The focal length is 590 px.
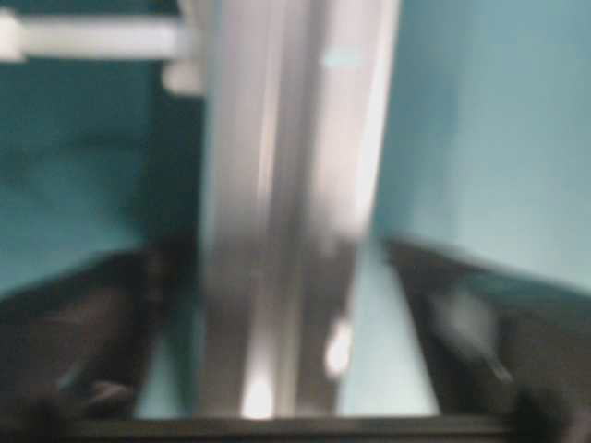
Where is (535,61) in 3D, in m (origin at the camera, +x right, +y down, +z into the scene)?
(0.061, -0.038, 0.142)

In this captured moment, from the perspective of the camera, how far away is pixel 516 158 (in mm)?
148

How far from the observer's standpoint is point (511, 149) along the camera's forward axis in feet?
0.484

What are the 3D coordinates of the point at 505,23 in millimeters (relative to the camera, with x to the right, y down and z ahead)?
(52, -46, 139)

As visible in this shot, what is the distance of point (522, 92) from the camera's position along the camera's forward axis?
0.144m

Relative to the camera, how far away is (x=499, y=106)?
0.144 m

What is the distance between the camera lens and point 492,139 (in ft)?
0.481

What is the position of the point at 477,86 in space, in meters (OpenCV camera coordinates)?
(0.047, -0.032, 0.143)

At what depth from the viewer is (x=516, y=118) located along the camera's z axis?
0.477 ft

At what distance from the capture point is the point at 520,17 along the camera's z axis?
0.139 meters

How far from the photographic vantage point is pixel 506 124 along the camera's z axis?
14.6 cm

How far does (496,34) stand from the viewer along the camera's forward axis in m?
0.140
